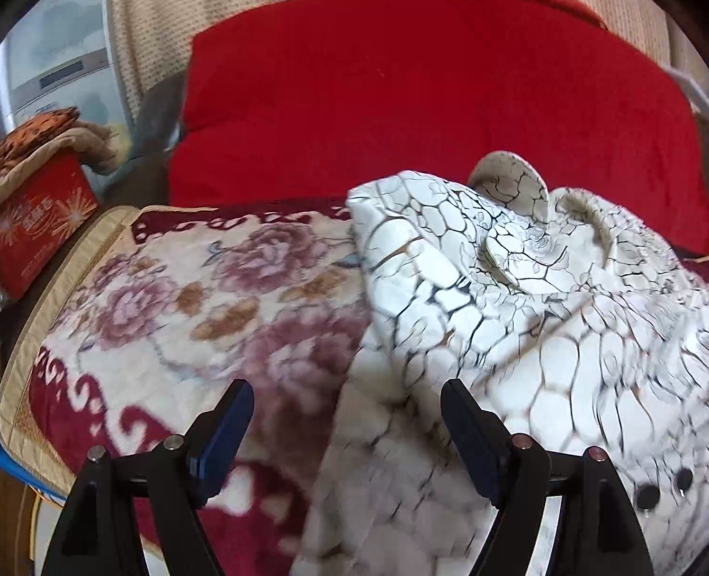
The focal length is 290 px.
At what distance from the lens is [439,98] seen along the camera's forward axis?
0.392 metres

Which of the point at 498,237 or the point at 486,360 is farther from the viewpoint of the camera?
the point at 498,237

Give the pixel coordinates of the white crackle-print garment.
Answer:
[512, 321]

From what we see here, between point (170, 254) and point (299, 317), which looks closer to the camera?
point (299, 317)

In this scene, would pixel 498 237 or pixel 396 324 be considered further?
pixel 498 237

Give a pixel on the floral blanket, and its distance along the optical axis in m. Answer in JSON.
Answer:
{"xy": [166, 311], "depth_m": 0.258}

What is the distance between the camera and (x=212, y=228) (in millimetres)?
396

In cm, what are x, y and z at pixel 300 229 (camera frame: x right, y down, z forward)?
(-6.6, -7.2, 34.9)

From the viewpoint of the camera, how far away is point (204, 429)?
72 millimetres

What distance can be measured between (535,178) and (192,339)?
369 mm

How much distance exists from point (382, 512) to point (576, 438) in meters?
0.093

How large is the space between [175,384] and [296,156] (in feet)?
1.289

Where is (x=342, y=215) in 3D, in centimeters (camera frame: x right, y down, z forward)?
(-1.5, -9.3, 36.4)

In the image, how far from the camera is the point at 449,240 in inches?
8.85

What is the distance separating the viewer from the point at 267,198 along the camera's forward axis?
0.453m

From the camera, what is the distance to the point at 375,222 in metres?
0.200

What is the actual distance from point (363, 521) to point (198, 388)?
154 mm

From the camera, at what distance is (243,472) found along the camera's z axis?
0.469 feet

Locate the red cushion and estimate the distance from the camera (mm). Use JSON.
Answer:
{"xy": [417, 98], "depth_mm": 399}

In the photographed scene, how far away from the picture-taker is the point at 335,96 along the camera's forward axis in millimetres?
424
